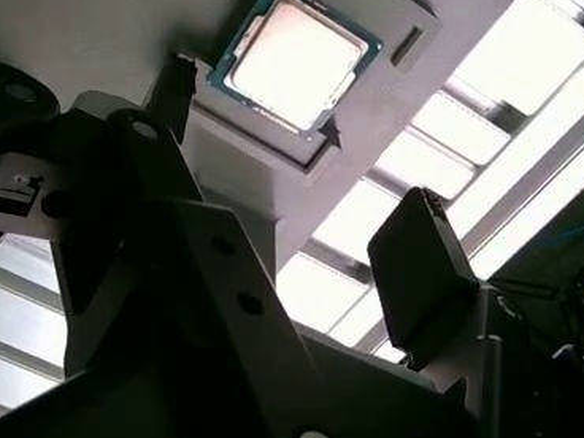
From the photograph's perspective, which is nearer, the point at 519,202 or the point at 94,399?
the point at 94,399

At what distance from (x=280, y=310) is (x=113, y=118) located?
52mm

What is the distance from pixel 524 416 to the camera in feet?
0.290

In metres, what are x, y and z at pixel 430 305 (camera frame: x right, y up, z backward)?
(0.028, -0.017, -0.130)

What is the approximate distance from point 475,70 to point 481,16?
0.021 metres

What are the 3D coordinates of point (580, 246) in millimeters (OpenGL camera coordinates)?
(592, -56, -1332)

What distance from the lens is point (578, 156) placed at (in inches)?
8.82

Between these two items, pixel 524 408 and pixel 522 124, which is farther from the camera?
pixel 522 124

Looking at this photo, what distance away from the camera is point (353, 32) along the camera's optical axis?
6.92 inches

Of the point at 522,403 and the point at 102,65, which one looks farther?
the point at 102,65

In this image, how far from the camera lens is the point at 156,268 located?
0.284ft

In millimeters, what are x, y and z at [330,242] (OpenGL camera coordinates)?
(15, -9, -242)

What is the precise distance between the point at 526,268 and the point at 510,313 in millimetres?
1331

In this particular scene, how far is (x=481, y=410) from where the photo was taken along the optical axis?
8.8cm

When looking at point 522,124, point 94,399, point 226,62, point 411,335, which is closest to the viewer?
point 94,399

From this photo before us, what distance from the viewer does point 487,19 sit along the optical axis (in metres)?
0.188

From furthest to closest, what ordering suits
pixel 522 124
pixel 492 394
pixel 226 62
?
pixel 522 124
pixel 226 62
pixel 492 394

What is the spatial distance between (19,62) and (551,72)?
0.170m

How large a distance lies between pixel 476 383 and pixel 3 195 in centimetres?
7.8

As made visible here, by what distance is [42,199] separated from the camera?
101mm

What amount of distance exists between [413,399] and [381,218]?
151 mm

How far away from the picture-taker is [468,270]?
0.134 metres

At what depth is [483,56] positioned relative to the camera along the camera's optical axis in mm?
202
